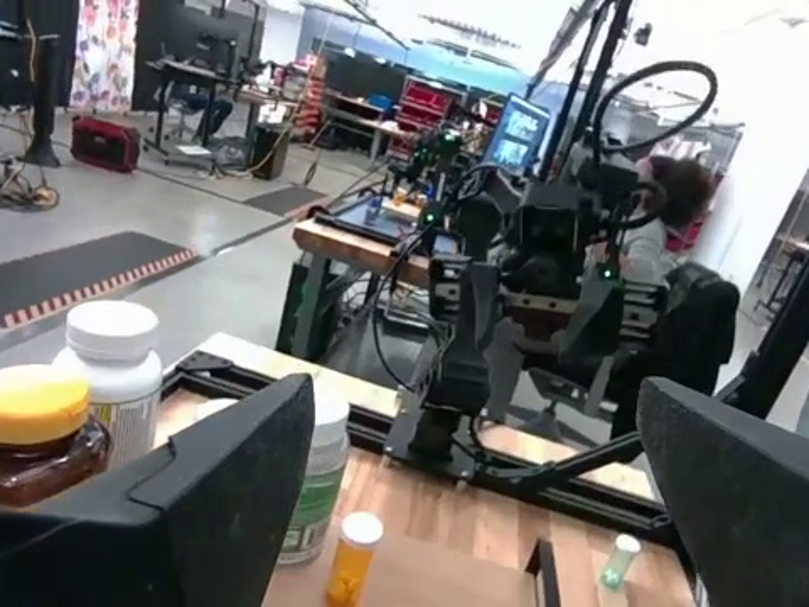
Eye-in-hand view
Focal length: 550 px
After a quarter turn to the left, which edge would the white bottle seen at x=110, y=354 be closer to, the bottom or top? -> Bottom.
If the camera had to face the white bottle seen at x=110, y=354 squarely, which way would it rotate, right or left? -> Left.
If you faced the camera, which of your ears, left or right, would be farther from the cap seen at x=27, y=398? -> Left.
